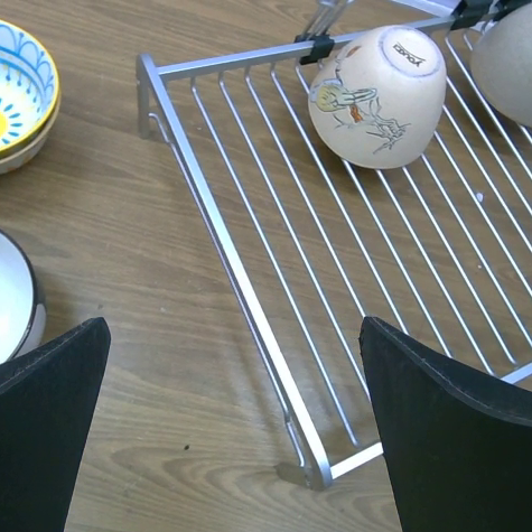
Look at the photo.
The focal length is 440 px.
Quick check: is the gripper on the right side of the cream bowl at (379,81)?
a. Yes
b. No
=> b
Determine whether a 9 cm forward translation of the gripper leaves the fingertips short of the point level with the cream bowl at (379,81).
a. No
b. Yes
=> b
